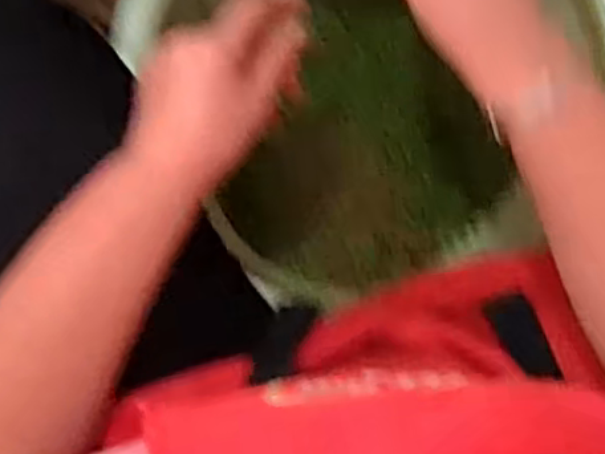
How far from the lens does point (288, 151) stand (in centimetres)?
71.7

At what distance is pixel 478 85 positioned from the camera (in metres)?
0.434

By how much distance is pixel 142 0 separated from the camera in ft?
2.060

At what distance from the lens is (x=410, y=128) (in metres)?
0.745

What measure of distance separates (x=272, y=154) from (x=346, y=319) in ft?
0.642

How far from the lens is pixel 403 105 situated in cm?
74.9

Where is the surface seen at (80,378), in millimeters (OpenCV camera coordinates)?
(-108, 74, 437)

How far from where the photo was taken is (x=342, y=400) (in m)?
0.366

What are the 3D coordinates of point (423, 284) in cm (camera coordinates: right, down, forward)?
(8.6, 4.0, 60.3)

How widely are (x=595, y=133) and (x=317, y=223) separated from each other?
0.332 m

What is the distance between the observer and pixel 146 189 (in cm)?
46.2

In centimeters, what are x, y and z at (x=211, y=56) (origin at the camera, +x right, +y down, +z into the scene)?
(-4.8, -9.2, 46.9)

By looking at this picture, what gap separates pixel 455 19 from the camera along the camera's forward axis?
42.7cm

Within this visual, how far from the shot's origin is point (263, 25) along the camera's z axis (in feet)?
1.573
